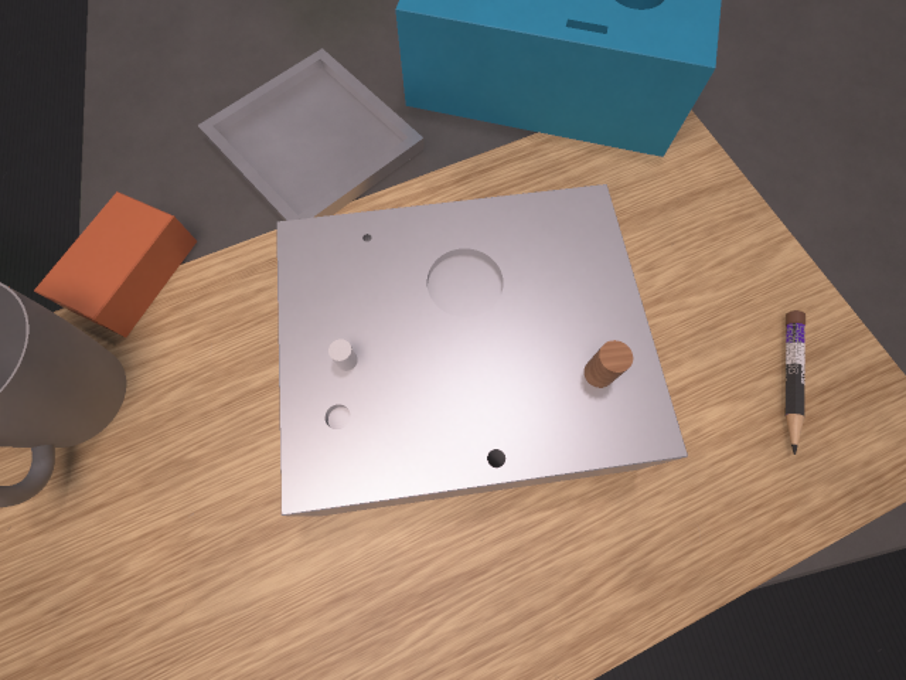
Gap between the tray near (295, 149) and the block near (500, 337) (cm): 3 centimetres
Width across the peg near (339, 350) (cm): 1 centimetre
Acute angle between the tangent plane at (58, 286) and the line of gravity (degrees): 90 deg
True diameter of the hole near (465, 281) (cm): 4 centimetres
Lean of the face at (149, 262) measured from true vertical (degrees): 1 deg
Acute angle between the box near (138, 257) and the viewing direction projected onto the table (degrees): 24 deg
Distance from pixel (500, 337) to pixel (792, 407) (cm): 18 centimetres
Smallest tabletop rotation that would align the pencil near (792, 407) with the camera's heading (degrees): 13 deg
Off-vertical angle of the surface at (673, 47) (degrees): 90 deg
